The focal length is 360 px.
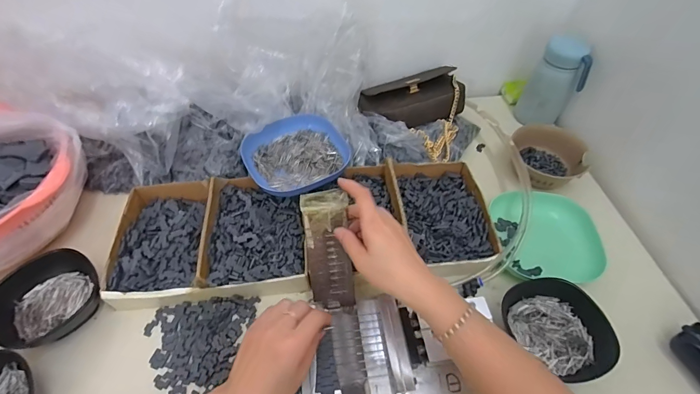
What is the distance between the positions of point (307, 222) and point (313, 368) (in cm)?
15.8

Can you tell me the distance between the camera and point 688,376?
15.34 inches

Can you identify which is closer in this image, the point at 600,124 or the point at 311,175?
the point at 311,175

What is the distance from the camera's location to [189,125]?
1.824 feet

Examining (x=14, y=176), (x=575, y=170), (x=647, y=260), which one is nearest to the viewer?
(x=14, y=176)

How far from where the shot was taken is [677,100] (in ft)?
1.58

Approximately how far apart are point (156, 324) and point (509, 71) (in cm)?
70.7

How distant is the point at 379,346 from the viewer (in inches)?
15.77

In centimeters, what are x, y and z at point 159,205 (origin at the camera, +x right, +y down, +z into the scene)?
(-27.4, 1.2, 51.7)

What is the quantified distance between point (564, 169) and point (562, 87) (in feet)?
0.44

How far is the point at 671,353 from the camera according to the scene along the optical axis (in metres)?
0.40

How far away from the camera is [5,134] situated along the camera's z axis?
0.46 metres

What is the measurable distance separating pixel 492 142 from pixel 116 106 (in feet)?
1.88

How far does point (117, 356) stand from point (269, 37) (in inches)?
18.74

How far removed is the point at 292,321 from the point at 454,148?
0.37 metres

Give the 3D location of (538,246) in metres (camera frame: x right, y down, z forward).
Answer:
(0.254, 0.066, 0.486)

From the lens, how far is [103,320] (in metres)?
0.43

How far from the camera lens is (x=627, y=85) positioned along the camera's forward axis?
54.0 centimetres

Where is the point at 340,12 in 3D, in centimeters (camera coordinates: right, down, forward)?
(-1.5, -29.1, 56.7)

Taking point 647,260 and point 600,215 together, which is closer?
point 647,260

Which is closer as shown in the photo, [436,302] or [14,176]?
[436,302]

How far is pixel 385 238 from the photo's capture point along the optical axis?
1.138 feet

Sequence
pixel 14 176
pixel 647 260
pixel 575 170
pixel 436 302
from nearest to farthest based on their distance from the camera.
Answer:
1. pixel 436 302
2. pixel 14 176
3. pixel 647 260
4. pixel 575 170
